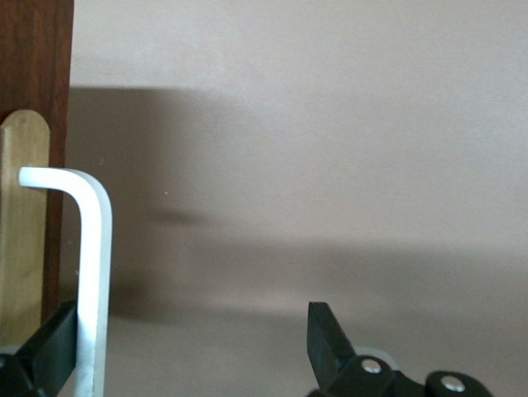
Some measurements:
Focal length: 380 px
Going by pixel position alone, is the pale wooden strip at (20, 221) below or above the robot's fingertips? Above.
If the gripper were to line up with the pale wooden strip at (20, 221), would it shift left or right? Left.
